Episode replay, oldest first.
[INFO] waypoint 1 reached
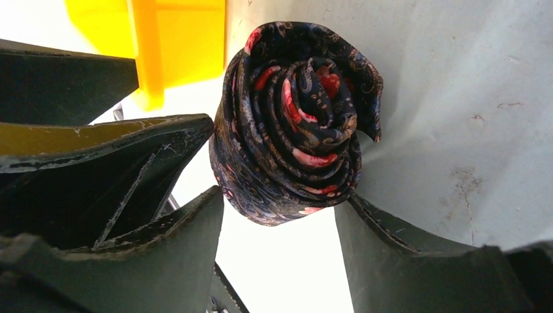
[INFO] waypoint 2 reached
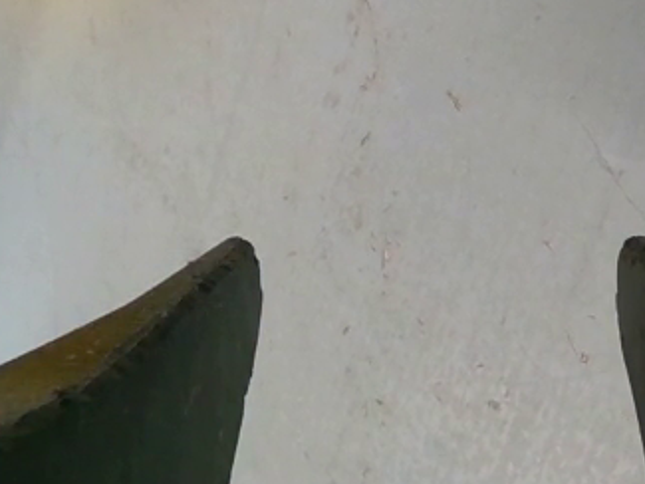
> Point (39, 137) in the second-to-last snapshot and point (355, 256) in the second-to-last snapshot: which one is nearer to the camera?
Point (39, 137) in the second-to-last snapshot.
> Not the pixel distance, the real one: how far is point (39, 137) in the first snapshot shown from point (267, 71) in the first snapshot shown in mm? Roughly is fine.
74 millimeters.
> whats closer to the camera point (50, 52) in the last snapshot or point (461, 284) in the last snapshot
Point (461, 284) in the last snapshot.
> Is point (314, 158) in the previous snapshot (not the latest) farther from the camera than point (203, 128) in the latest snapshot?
No.
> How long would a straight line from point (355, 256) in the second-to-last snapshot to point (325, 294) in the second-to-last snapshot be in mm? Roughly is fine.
95 millimeters.
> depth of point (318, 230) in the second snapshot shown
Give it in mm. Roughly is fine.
294 millimeters.
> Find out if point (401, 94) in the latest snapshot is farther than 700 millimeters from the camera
No.
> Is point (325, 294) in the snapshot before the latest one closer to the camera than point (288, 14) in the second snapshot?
Yes.
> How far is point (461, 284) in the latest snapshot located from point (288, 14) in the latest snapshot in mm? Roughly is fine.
120 millimeters.
